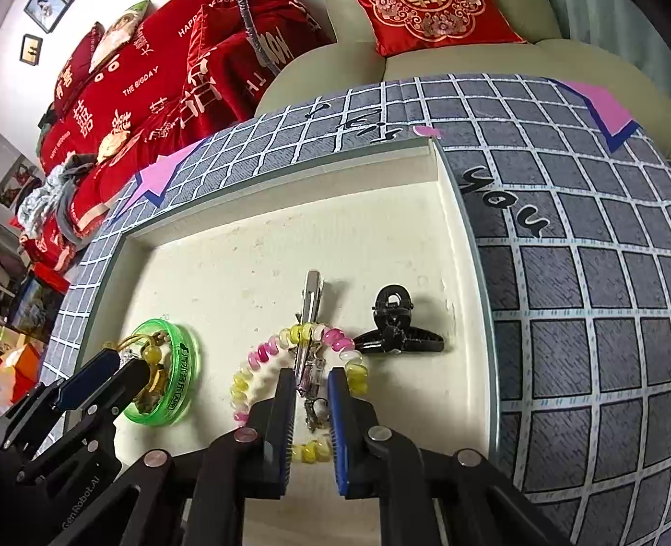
### how about the spot at pixel 325,59, is it farther than 1 m from the camera
(A) No
(B) Yes
(A) No

### how about the spot at pixel 137,451, is it farther than 0.11 m from the camera
(A) No
(B) Yes
(B) Yes

### how about the spot at pixel 348,277, is it farther than 0.1 m from the camera
(A) No
(B) Yes
(B) Yes

### how about the spot at pixel 510,319, is it farther than 0.24 m from the camera
(A) Yes
(B) No
(B) No

### how about the spot at pixel 497,377, is it farther than 0.04 m from the camera
(A) No
(B) Yes
(B) Yes

